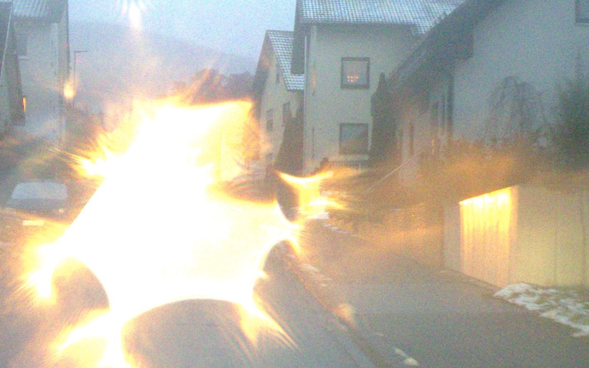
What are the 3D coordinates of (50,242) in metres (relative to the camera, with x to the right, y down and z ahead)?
(-5.87, 1.40, 38.90)

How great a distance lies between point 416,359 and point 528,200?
800cm

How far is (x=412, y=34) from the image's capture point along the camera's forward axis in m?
69.0

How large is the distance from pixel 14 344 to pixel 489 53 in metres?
24.0

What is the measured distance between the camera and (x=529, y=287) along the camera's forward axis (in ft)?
66.2

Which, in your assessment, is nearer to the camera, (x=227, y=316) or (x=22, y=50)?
(x=227, y=316)

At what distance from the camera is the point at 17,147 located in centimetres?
6251

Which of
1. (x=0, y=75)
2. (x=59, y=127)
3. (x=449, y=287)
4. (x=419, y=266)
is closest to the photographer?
(x=449, y=287)

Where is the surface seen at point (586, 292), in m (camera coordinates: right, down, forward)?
(3.49, 1.29, 19.54)

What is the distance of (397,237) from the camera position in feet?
112

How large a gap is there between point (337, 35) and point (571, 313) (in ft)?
173

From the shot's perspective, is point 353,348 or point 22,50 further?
point 22,50

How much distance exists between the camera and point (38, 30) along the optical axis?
7729 centimetres

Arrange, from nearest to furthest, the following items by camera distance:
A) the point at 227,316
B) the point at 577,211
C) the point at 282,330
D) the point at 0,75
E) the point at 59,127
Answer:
the point at 282,330 → the point at 227,316 → the point at 577,211 → the point at 0,75 → the point at 59,127

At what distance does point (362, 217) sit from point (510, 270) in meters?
22.6

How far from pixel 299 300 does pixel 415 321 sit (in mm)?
4262

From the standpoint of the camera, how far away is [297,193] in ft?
229

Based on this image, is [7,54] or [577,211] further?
[7,54]

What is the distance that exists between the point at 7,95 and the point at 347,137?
14.4 metres

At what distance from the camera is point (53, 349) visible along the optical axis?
14.4m

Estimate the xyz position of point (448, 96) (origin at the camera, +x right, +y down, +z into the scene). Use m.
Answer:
(3.84, -2.17, 40.66)

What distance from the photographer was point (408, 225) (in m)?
32.5

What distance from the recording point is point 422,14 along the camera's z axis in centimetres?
7033
